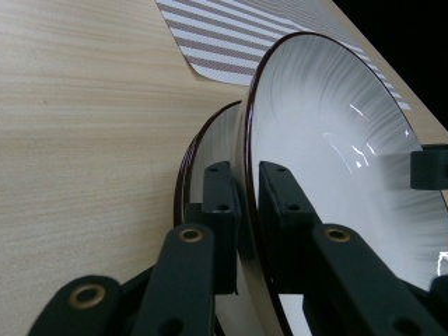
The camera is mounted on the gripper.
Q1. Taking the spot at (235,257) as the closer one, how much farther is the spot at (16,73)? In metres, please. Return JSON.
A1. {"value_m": 0.071}

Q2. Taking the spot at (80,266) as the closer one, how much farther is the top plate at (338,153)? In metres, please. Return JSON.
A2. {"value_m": 0.079}

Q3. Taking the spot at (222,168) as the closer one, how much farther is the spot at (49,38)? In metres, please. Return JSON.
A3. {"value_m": 0.070}

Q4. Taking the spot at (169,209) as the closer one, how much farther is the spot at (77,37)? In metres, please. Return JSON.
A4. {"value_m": 0.035}

